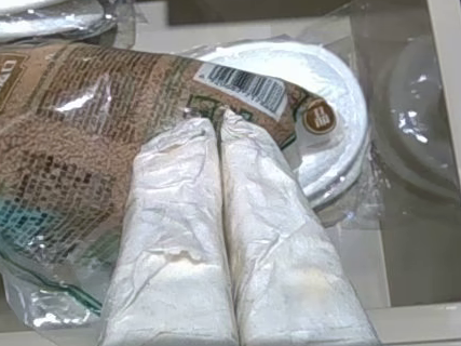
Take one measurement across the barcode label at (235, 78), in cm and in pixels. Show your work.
Actual size: about 4.7 cm
Edges: (206, 64), (284, 103)
Apparent size = sqrt((284 - 206)^2 + (103 - 64)^2) = 87 px
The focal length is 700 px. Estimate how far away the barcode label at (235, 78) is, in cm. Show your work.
Distance from the camera = focal length * actual size / apparent size = 700 * 4.7 / 87 = 37.8 cm
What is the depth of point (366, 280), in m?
0.43
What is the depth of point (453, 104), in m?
0.30
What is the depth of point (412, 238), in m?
0.37
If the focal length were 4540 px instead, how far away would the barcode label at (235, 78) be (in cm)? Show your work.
Distance from the camera = focal length * actual size / apparent size = 4540 * 4.7 / 87 = 245.3 cm
